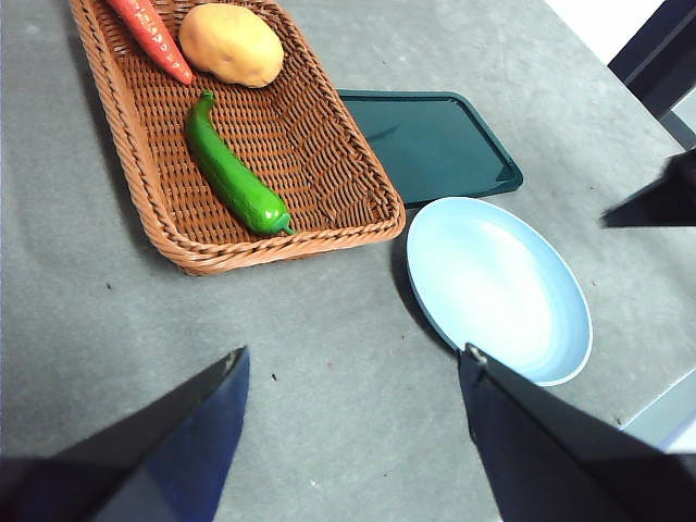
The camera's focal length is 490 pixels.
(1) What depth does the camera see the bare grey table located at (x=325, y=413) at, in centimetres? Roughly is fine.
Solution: Depth: 33 cm.
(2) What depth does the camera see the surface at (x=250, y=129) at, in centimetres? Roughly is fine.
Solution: Depth: 44 cm.
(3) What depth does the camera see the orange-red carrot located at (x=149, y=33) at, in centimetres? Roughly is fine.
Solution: Depth: 40 cm.
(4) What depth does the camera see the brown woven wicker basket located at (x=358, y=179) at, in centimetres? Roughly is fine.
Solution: Depth: 41 cm.
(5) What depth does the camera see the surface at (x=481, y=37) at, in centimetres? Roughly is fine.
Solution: Depth: 81 cm.
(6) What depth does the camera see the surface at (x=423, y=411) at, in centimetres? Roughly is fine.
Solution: Depth: 37 cm.
